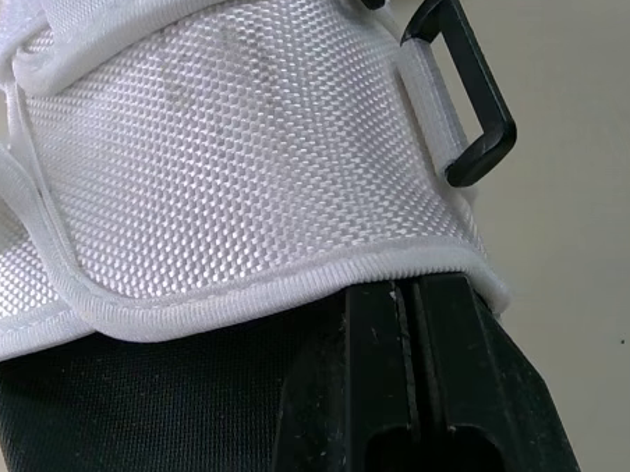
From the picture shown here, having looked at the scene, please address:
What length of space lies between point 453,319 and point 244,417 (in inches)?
1.77

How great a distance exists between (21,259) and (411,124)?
0.260 feet

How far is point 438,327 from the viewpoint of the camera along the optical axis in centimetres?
6.7

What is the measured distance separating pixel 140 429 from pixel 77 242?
0.117 ft

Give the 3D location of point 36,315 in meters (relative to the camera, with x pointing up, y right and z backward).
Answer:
(-0.014, -0.049, -0.099)

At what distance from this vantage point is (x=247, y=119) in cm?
9.2

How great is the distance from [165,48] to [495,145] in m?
0.06

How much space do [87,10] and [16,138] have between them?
32 millimetres

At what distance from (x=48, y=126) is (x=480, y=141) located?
84 mm

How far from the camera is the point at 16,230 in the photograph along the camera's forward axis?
0.11 meters

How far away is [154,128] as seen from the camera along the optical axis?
97 millimetres

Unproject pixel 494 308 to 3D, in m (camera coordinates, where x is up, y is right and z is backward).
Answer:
(-0.012, 0.030, -0.090)

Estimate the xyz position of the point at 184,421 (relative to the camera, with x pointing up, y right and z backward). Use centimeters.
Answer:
(-3.3, -2.3, -9.8)

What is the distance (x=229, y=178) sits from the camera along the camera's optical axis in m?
0.09

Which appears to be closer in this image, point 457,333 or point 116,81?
point 457,333

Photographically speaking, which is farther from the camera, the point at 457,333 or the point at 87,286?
the point at 87,286

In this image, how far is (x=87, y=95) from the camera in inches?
4.22

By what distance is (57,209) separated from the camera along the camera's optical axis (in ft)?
0.34

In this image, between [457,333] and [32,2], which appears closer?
[457,333]

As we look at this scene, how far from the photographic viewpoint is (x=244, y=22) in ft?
0.32

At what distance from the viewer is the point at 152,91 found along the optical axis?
9.9 centimetres
